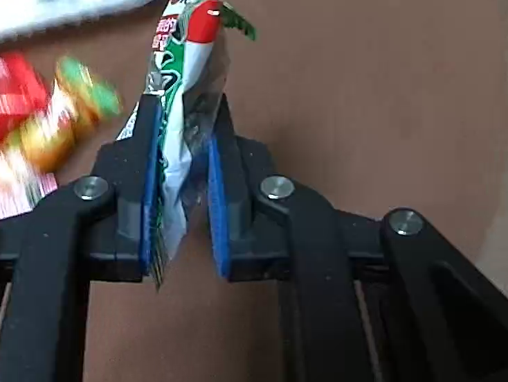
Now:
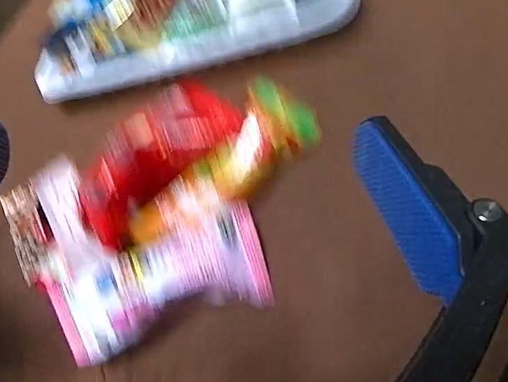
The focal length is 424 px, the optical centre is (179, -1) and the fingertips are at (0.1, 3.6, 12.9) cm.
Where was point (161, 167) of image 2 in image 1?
out of view
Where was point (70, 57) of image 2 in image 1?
out of view
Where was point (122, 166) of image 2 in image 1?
out of view
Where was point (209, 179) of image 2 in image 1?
[18, 148]
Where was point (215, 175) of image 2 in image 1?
[24, 144]
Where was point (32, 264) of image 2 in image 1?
out of view
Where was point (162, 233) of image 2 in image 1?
out of view
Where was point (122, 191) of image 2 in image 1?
out of view
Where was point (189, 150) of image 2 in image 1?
[6, 119]
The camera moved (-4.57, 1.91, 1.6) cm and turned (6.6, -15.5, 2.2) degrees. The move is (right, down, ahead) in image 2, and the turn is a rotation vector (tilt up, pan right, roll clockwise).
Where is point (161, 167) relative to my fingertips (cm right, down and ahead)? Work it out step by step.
In image 1: out of view, so can't triangulate
Depth by eye ≈ 22.7 cm
Right of the camera ≈ -1.0 cm
Down from the camera ≈ 9.5 cm
From the fingertips = (right, down, depth) - fingertips = (-1.0, 9.5, 22.7) - (0.1, 3.6, 12.9) = (-1.1, 5.9, 9.8) cm
Between the fingers? no
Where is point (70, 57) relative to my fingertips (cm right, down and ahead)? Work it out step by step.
In image 1: out of view, so can't triangulate
Depth by eye ≈ 37.3 cm
Right of the camera ≈ -9.9 cm
Down from the camera ≈ 5.3 cm
From the fingertips = (right, down, depth) - fingertips = (-9.9, 5.3, 37.3) - (0.1, 3.6, 12.9) = (-10.0, 1.7, 24.4) cm
Between the fingers? no
